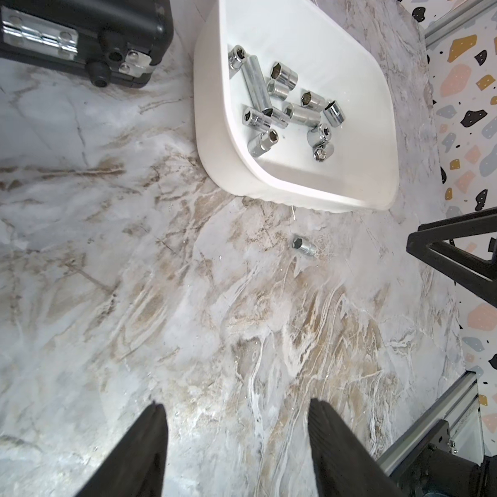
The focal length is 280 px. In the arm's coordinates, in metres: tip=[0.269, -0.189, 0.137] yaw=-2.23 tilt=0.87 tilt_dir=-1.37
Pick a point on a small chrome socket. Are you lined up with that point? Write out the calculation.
Small chrome socket: pixel (333, 114)
Spot straight below the gripper: (129, 359)
Gap right in the picture ≈ 0.223 m
Gap up in the picture ≈ 0.248 m
Picture right, in the arm's axes = (cos(yaw), sin(yaw)) = (cos(-2.23), sin(-2.23)) = (-0.612, -0.790)
Picture up, in the arm's axes = (-sin(yaw), cos(yaw)) = (0.790, -0.612)
Move = gap right × picture right + gap up × picture up = 0.223 × (-0.612, -0.790) + 0.248 × (0.790, -0.612) = (0.059, -0.328) m
Target = tip + move = (0.269, -0.189) + (0.059, -0.328) = (0.328, -0.517) m
Distance to move = √(0.059² + (-0.328)²) = 0.333 m
Lined up (within 0.02 m)? 0.333 ≥ 0.02, so no
